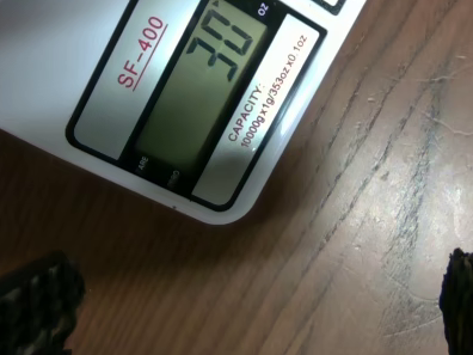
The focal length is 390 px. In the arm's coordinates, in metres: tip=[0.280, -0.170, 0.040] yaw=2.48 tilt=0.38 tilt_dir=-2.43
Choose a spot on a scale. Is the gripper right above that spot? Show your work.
Scale: pixel (147, 65)
Spot straight below the gripper: (252, 219)
Gap right in the picture ≈ -0.033 m
Gap up in the picture ≈ 0.053 m
Picture right, in the arm's axes = (cos(yaw), sin(yaw)) = (cos(2.48), sin(2.48)) = (-0.789, 0.614)
Picture up, in the arm's axes = (-sin(yaw), cos(yaw)) = (-0.614, -0.789)
Move = gap right * picture right + gap up * picture up = -0.033 * (-0.789, 0.614) + 0.053 * (-0.614, -0.789) = (-0.007, -0.062) m
New position = tip + move = (0.280, -0.170) + (-0.007, -0.062) = (0.273, -0.232) m
Distance to move = sqrt((-0.007)^2 + (-0.062)^2) = 0.062 m
Lined up (within 0.02 m)? 0.062 >= 0.02, so no
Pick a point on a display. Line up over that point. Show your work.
Display: pixel (210, 67)
Spot straight below the gripper: (252, 219)
Gap right in the picture ≈ -0.014 m
Gap up in the picture ≈ 0.054 m
Picture right, in the arm's axes = (cos(yaw), sin(yaw)) = (cos(2.48), sin(2.48)) = (-0.789, 0.614)
Picture up, in the arm's axes = (-sin(yaw), cos(yaw)) = (-0.614, -0.789)
Move = gap right * picture right + gap up * picture up = -0.014 * (-0.789, 0.614) + 0.054 * (-0.614, -0.789) = (-0.022, -0.051) m
New position = tip + move = (0.280, -0.170) + (-0.022, -0.051) = (0.258, -0.221) m
Distance to move = sqrt((-0.022)^2 + (-0.051)^2) = 0.056 m
Lined up before the move (within 0.02 m)? 0.056 >= 0.02, so no
